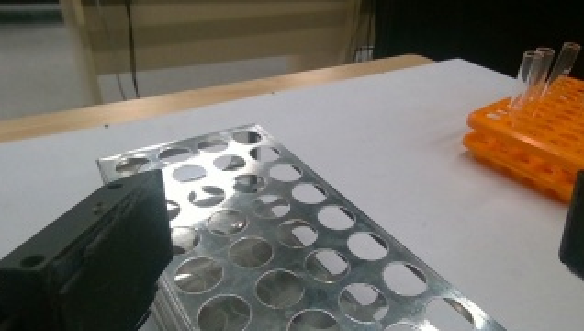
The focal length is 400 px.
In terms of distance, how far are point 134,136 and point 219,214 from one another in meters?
0.248

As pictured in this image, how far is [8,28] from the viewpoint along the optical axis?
3298 mm

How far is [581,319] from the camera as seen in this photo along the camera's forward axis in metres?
0.231

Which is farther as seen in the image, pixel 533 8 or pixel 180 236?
pixel 533 8

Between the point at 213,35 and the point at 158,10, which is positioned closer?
the point at 158,10

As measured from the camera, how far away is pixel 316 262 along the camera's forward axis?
0.167 m

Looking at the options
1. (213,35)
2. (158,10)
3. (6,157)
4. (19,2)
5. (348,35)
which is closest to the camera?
(6,157)

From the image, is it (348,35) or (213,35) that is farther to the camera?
(348,35)

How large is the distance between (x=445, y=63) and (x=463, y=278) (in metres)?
0.517

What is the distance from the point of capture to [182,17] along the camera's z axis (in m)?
1.551

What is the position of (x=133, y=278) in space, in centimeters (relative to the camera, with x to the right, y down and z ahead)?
(-2.9, 2.1, 7.6)

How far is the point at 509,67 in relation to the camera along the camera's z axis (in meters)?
1.254

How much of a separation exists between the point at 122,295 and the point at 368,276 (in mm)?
110

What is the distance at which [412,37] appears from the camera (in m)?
1.525

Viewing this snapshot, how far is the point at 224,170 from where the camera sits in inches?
8.83

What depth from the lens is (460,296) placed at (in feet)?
0.504

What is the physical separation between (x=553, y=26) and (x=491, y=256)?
112.6 cm

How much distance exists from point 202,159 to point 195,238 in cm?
6.8

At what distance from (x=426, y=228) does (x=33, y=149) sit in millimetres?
349

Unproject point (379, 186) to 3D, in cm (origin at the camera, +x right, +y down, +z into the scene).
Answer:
(7.8, 1.9, 34.9)

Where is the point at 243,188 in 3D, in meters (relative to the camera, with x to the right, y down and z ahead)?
(-0.025, 0.012, 0.210)

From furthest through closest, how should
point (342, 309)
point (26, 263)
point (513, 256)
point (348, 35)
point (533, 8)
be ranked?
point (348, 35)
point (533, 8)
point (513, 256)
point (342, 309)
point (26, 263)

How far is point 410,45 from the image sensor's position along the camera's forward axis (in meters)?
1.538
